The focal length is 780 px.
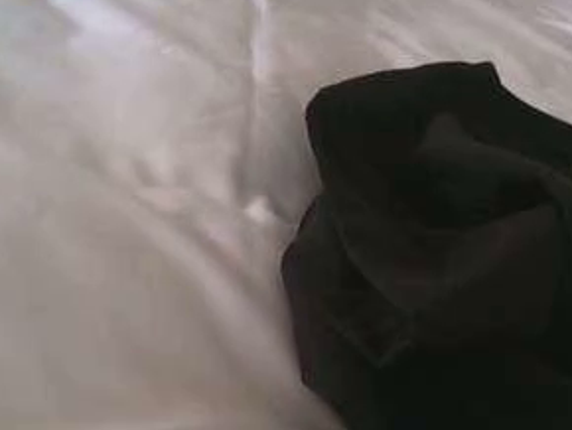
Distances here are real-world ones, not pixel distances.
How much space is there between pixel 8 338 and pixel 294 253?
3.80 inches

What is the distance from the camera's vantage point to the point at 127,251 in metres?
0.234

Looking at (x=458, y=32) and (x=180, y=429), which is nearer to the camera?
(x=180, y=429)

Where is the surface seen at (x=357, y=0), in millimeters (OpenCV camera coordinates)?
(59, -172, 649)

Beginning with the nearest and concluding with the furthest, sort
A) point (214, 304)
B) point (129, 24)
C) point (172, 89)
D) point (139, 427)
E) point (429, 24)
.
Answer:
point (139, 427), point (214, 304), point (172, 89), point (129, 24), point (429, 24)

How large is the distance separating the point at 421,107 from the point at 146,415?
9.42 inches

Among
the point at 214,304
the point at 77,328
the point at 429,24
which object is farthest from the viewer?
the point at 429,24

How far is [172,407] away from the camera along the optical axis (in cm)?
18.5

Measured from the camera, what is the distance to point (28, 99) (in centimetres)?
31.8

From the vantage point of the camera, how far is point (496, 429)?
0.686 feet

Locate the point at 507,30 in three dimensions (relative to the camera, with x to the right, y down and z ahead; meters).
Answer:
(0.213, -0.176, 0.749)

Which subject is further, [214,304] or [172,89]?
[172,89]

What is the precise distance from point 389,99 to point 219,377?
7.78 inches

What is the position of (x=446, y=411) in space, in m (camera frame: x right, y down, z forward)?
(0.045, 0.055, 0.210)

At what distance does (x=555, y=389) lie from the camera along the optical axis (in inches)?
8.71

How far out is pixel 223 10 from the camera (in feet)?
1.521

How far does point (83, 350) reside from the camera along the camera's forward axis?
7.53 inches

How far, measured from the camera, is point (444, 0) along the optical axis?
779 mm

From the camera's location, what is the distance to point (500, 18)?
30.88 inches

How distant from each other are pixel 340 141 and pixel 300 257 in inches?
3.31

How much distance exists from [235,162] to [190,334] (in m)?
0.118
